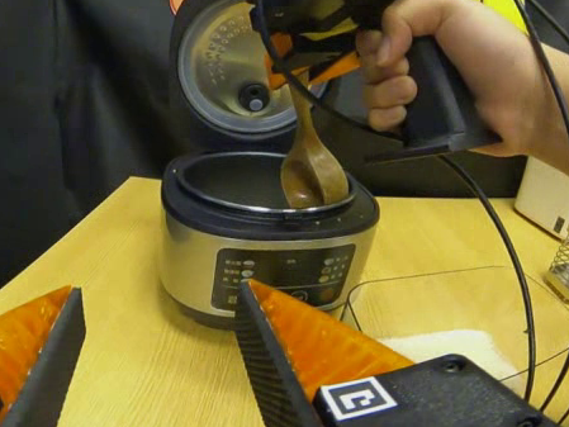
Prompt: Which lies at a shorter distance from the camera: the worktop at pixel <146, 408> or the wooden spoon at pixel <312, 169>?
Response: the worktop

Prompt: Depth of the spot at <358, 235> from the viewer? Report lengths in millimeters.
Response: approximately 345 millimeters

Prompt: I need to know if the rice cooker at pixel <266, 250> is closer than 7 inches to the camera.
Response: no

